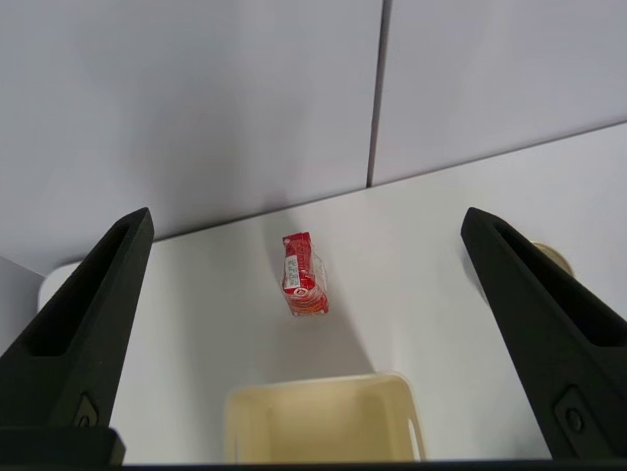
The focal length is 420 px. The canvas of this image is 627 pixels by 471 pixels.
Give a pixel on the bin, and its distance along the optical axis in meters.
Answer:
(321, 419), 0.297 meters

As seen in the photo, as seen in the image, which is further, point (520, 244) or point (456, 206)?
point (456, 206)

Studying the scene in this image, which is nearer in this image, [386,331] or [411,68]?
[411,68]

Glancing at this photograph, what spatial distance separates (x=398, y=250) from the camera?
0.43 m

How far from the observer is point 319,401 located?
296mm

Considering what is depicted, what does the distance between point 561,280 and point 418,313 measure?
0.32 meters

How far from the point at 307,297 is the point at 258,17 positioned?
0.21 m

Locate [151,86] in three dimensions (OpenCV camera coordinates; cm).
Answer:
(-10.9, -10.0, 27.5)

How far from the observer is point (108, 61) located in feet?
0.82

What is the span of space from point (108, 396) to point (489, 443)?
1.180 feet

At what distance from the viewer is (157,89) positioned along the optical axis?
0.914 ft

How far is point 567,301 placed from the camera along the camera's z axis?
3.60 inches

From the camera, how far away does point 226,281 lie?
0.43 meters

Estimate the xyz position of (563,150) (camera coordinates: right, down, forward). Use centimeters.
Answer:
(26.5, -9.0, 46.9)

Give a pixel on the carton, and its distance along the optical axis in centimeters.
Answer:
(303,275), 33.5 centimeters

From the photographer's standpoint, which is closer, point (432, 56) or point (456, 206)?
point (432, 56)

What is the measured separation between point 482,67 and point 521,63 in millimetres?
34

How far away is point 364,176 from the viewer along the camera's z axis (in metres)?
0.45

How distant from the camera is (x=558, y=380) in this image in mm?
85
